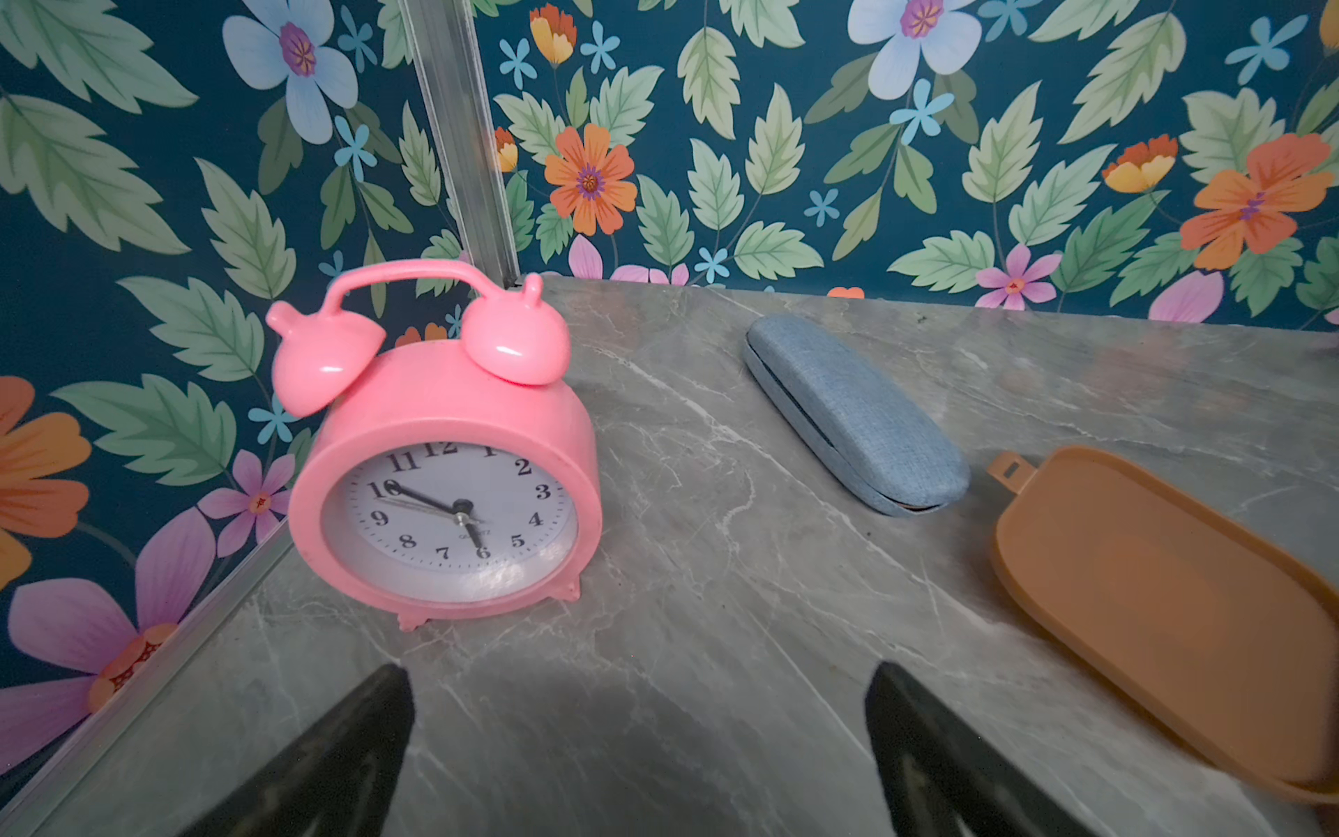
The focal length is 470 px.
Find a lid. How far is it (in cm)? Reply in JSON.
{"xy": [876, 437], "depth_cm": 23.7}
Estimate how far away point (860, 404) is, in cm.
25.4
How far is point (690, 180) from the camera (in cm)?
41.8
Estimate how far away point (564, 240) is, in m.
0.480
